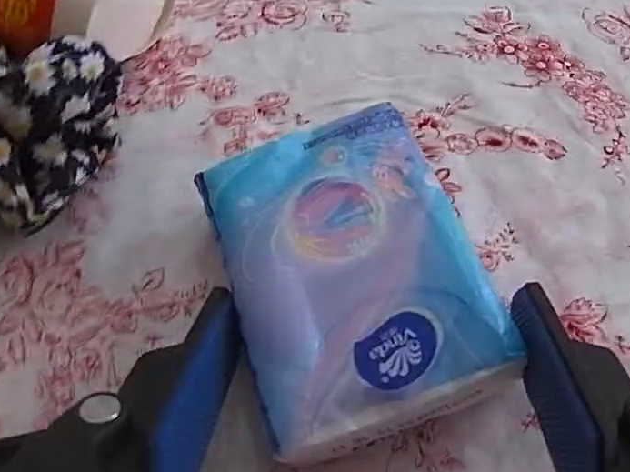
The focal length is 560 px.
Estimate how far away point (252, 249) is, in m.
0.115
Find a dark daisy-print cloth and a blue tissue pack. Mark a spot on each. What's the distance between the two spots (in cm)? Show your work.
Dark daisy-print cloth: pixel (5, 135), depth ≈ 12.3 cm
Blue tissue pack: pixel (374, 324), depth ≈ 10.3 cm
Difference across the image ≈ 10.4 cm
Depth difference = 12.3 - 10.3 = 2.0 cm
Distance = √(difference across the image² + depth difference²) = √(10.4² + 2.0²) = 10.6 cm
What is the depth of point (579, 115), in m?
0.160
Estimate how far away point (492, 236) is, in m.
0.139
